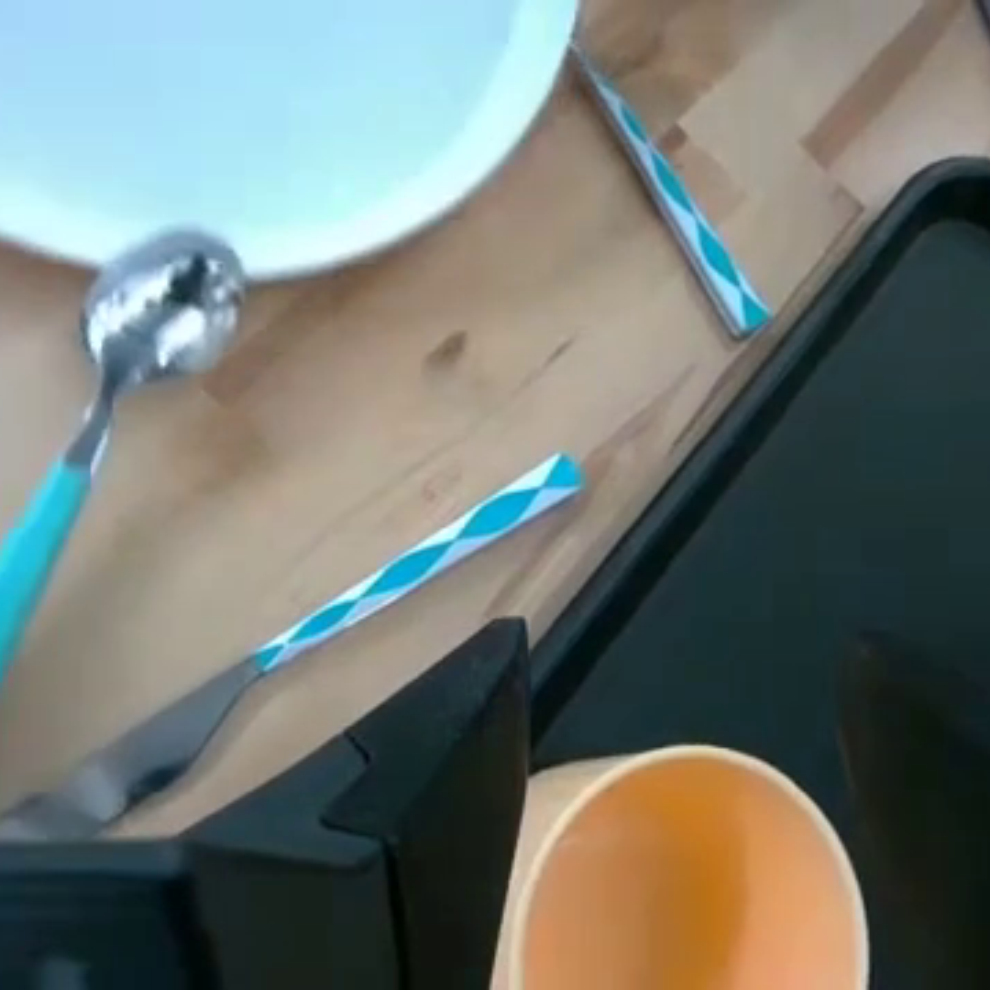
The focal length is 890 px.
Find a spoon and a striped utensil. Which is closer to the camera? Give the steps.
Spoon: pixel (166, 292), depth ≈ 27.0 cm
Striped utensil: pixel (746, 314), depth ≈ 36.2 cm
Compare the depths: 27.0 < 36.2
Answer: spoon
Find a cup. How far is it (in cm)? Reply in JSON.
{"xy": [686, 889], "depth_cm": 26.4}
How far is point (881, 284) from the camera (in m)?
0.395
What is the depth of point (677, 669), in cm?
31.1
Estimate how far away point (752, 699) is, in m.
0.319
